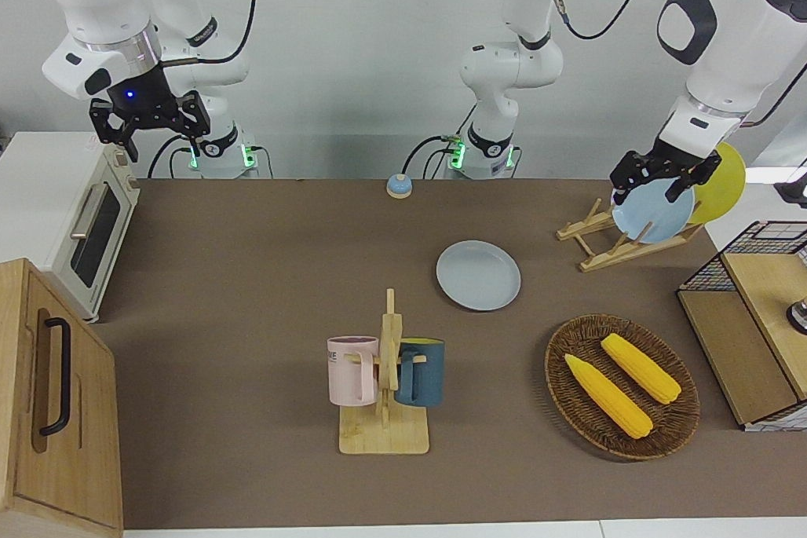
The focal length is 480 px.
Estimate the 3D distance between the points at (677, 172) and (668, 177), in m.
0.013
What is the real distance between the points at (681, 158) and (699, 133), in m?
0.077
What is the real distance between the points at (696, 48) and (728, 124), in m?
0.106
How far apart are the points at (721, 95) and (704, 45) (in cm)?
6.6
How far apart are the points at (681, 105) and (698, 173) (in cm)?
19.0
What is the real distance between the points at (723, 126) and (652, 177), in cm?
13.2
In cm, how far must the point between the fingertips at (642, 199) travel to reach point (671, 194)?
4.4
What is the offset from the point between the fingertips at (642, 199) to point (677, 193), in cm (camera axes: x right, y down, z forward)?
4.4, -0.7, -2.4
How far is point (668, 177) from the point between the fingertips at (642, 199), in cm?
6.7
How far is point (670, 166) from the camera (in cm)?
74.0
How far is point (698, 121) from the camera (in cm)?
62.7
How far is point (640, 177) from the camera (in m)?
0.758
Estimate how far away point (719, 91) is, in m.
0.606
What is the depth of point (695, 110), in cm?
63.4
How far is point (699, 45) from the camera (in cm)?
60.6
